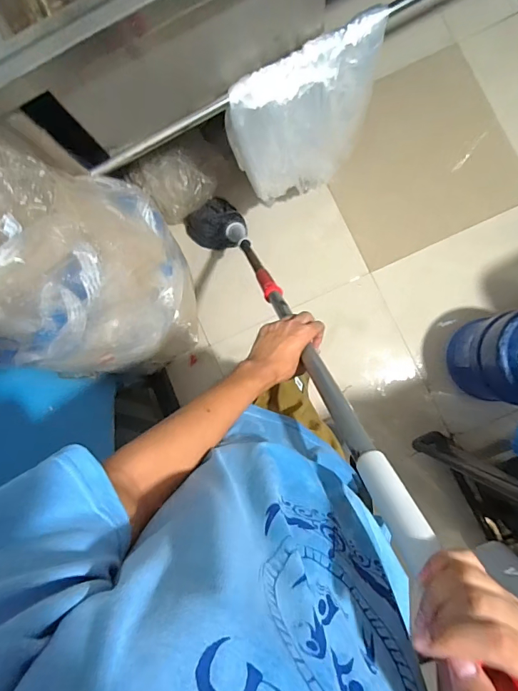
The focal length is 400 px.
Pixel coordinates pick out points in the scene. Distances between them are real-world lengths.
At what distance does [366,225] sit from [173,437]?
127.7 centimetres

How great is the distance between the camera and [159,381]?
1354 mm

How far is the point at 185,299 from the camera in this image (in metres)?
1.092

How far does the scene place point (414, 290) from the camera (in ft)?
4.602

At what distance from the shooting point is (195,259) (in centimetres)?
139.6

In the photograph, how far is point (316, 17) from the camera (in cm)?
77.3

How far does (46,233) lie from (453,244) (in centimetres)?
120.0

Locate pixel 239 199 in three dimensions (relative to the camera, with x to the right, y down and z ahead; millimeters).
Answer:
(-67, -503, 1373)

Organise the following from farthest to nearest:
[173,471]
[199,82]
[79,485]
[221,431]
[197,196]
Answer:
[197,196] > [199,82] > [221,431] > [173,471] > [79,485]

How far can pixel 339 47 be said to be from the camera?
802 millimetres

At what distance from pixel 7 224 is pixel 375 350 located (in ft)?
3.489

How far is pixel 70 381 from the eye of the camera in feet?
2.929

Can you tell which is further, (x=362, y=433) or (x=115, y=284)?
(x=115, y=284)

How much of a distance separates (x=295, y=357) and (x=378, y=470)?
0.707 ft

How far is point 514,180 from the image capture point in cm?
129.4

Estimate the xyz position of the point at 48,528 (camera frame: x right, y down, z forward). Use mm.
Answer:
(-124, 107, 240)

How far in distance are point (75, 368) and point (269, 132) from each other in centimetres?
65.2

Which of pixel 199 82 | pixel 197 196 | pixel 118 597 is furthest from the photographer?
pixel 197 196

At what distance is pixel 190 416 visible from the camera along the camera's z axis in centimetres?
42.8

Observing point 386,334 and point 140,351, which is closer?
point 140,351

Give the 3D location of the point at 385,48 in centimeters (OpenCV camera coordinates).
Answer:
(44.9, -105.3, 140.9)

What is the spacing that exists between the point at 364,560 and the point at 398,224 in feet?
4.248

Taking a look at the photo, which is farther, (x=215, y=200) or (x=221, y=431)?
(x=215, y=200)
